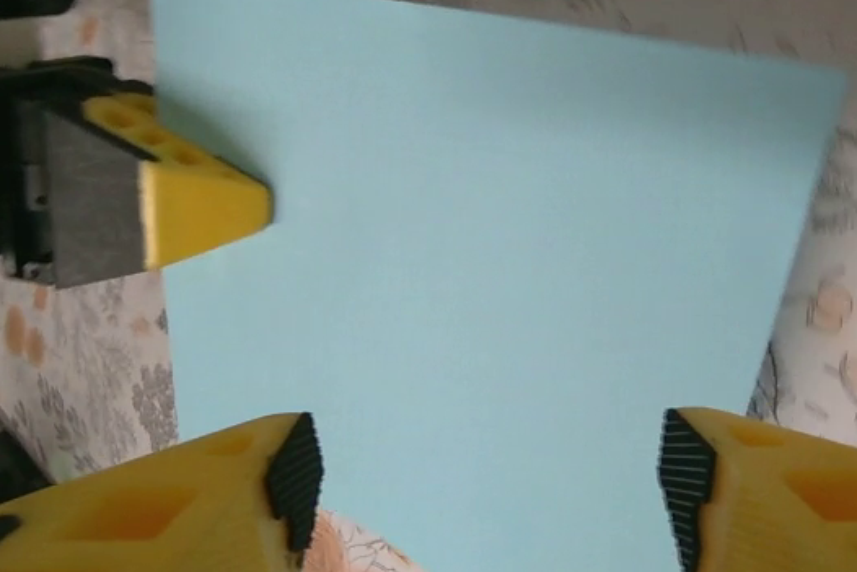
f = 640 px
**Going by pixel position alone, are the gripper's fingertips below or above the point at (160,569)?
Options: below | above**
above

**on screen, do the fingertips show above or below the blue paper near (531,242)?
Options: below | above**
below

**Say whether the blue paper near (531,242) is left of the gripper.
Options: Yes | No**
No

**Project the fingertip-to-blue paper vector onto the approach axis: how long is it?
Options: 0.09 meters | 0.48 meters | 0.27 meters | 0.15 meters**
0.09 meters

